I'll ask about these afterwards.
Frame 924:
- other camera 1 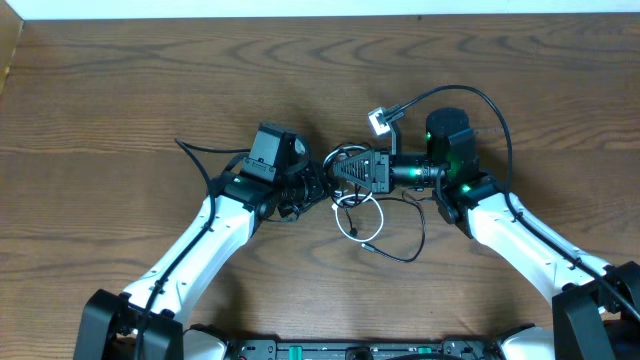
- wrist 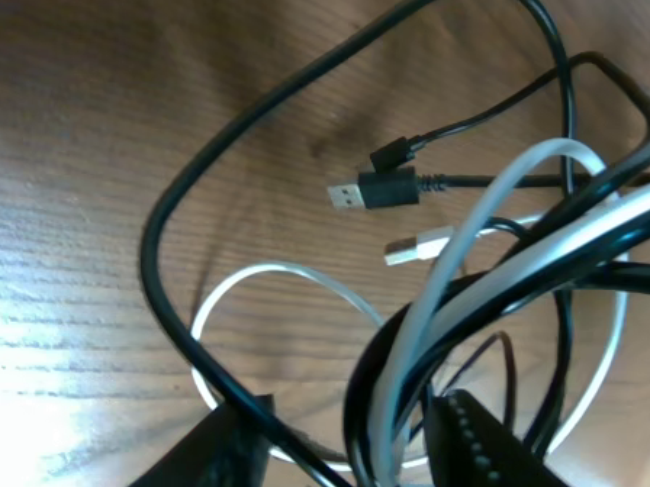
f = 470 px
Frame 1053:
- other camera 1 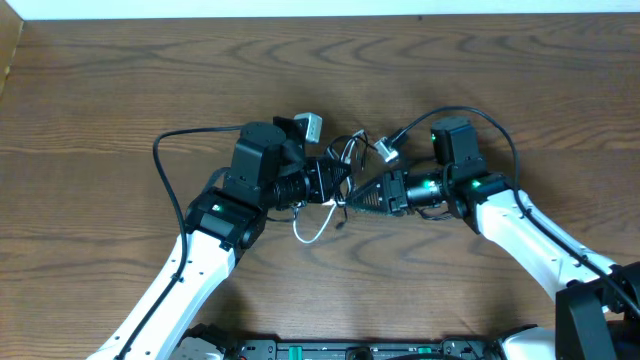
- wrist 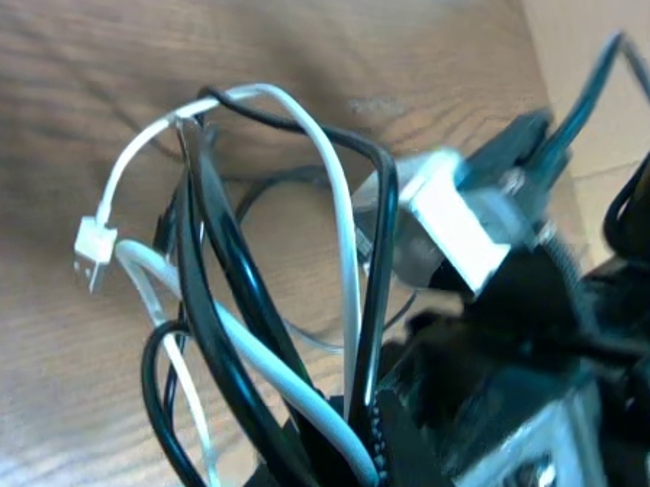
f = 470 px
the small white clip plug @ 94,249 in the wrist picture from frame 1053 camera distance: 10.5 inches
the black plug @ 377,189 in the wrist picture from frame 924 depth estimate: 8.1 inches
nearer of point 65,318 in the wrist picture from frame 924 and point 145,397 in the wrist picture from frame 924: point 65,318 in the wrist picture from frame 924
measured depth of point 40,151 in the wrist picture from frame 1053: 10.3 inches
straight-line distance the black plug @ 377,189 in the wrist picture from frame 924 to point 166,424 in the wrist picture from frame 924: 5.2 inches
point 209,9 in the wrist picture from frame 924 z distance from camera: 6.1 inches
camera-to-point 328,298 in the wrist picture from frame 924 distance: 8.8 inches
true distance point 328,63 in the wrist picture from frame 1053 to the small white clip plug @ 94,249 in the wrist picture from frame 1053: 10.7 inches
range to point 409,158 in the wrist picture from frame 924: 8.5 inches
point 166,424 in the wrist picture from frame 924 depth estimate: 7.6 inches
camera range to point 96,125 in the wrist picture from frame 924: 5.8 inches
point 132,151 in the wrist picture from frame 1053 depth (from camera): 11.5 inches
